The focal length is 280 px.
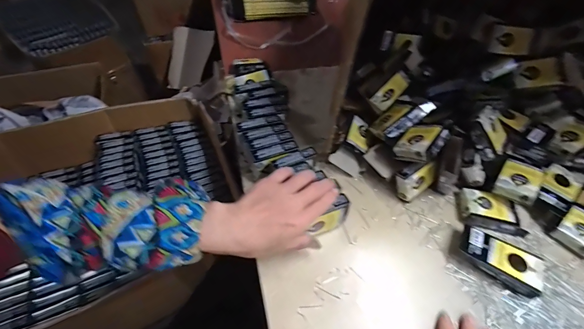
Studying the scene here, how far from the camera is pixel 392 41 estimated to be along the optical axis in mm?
476

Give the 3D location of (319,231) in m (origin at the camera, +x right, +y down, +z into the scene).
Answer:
(0.038, 0.091, 0.387)

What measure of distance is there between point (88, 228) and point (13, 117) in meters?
0.69

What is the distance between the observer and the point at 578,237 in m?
0.40

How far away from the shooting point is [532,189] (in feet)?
1.28

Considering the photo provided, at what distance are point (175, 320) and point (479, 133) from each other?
96.1 cm

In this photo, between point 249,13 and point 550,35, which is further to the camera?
point 249,13

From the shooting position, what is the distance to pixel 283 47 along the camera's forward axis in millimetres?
690

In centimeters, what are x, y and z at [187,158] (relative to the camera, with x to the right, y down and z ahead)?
(-22.6, -1.3, 61.0)

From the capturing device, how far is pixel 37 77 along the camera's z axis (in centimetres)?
94.4

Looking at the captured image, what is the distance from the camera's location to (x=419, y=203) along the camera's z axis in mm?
436

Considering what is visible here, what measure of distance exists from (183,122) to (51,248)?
0.45 meters

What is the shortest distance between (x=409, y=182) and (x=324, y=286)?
18.9 centimetres

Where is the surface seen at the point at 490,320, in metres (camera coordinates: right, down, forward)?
(0.240, 0.188, 0.344)

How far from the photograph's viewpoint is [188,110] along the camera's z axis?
2.154ft

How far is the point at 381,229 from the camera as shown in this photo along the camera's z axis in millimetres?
411

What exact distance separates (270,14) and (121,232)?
66.1cm

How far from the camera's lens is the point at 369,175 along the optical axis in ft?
1.53

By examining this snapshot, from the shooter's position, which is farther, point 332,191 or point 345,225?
point 345,225

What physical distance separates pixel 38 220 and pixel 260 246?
20.7 centimetres

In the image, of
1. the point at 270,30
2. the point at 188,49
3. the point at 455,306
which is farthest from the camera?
the point at 188,49

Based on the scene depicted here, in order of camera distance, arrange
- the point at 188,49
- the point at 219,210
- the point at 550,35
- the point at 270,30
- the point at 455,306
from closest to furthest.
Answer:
the point at 219,210
the point at 455,306
the point at 550,35
the point at 270,30
the point at 188,49

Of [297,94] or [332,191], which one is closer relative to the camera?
[332,191]
